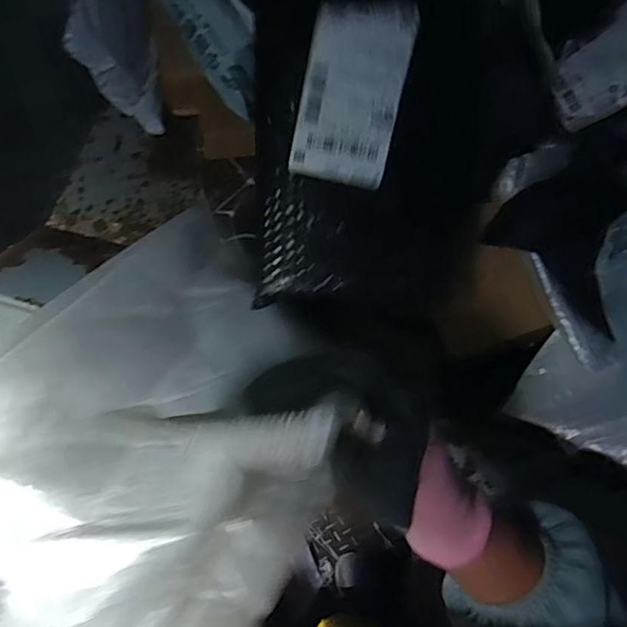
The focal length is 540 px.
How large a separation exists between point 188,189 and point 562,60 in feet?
1.46

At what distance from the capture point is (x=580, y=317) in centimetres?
50.8

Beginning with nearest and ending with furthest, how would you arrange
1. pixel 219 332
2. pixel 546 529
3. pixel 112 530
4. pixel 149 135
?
pixel 112 530 < pixel 546 529 < pixel 219 332 < pixel 149 135

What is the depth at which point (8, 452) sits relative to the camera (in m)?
0.28

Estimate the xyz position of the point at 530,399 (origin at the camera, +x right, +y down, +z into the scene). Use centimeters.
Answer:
(18.9, 8.4, 50.3)

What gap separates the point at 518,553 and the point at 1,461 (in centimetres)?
30.7

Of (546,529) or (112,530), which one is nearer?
(112,530)

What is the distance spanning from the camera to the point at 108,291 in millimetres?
396

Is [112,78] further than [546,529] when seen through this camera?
Yes

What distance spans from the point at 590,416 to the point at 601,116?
0.29 m

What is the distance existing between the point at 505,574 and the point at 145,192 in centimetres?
64.0

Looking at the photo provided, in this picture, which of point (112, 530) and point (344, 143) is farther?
point (344, 143)

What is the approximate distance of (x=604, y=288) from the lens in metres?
0.49

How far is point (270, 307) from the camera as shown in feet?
1.57

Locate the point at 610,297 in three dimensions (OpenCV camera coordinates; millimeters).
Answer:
(236, -4, 478)

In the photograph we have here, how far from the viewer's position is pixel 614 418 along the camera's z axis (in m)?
0.48

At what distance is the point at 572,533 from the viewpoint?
32.5 centimetres

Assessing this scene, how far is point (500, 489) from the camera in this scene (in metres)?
0.52

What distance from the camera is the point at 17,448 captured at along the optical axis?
11.21 inches

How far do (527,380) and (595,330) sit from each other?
0.224 feet

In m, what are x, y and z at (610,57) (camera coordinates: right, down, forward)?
(0.269, -0.226, 0.586)

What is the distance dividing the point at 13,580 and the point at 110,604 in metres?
0.07

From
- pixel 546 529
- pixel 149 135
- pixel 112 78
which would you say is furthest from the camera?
pixel 149 135
